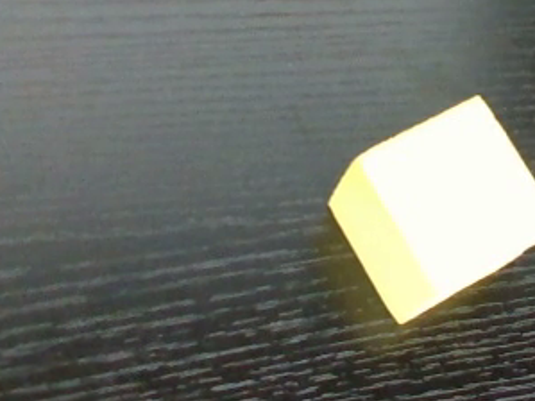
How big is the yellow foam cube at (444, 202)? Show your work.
True span ≈ 4.8 cm
Edges: (356, 254), (520, 159)
Apparent span = √((520 - 356)² + (254 - 159)²) = 190 px
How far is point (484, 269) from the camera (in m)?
0.245
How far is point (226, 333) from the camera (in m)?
0.259
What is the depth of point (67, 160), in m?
0.267
